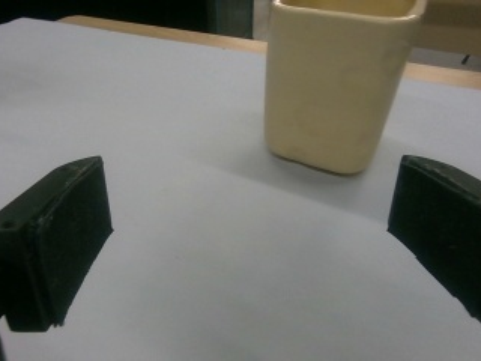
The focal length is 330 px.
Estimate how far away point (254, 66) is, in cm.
39.4
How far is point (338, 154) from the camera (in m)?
0.226
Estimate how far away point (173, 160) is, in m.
0.264
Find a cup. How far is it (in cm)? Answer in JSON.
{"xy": [340, 41], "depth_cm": 18.0}
